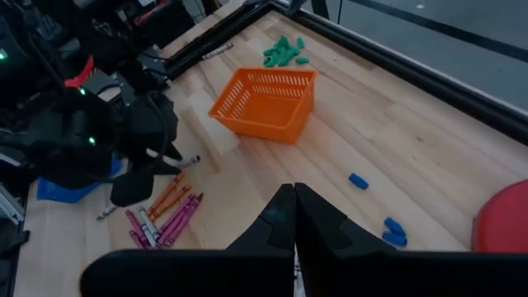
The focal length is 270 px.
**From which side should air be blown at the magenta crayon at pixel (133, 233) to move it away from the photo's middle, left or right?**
Right

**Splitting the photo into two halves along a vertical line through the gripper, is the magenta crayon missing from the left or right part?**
Right

